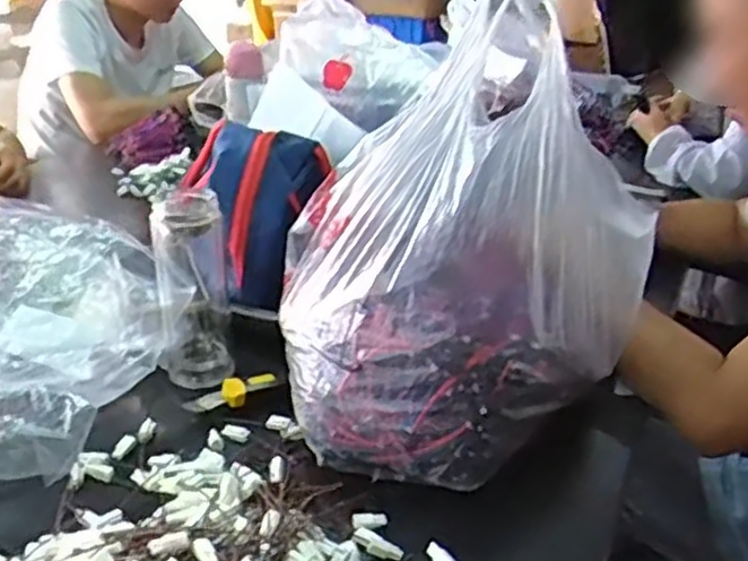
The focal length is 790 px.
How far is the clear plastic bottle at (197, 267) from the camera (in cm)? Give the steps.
Opposite edges: (184, 189), (200, 389)
True size parallel to the image plane: about 19.7 cm
Apparent size = sqrt((200 - 184)^2 + (389 - 189)^2) = 201 px
Distance from the camera = focal length * true size / apparent size = 790 * 19.7 / 201 = 77.4 cm
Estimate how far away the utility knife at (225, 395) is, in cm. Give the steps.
Opposite edges: (186, 401), (275, 386)
True size parallel to the image plane: about 8.4 cm
Apparent size = sqrt((275 - 186)^2 + (401 - 386)^2) = 90 px
Distance from the camera = focal length * true size / apparent size = 790 * 8.4 / 90 = 73.7 cm
